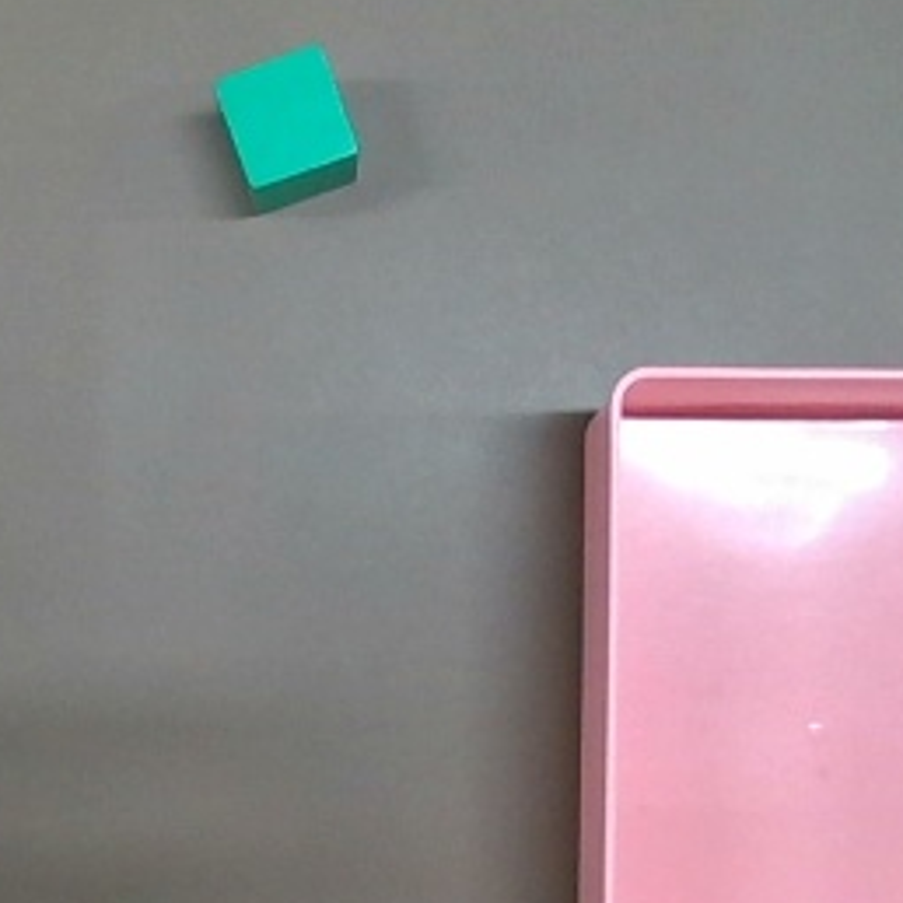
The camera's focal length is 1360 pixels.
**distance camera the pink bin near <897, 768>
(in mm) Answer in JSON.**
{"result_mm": 647}

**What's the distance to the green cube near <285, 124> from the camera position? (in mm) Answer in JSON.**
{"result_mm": 578}

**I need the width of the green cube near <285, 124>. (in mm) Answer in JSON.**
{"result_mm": 52}

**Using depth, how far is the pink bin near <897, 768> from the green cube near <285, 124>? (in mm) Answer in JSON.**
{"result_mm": 411}

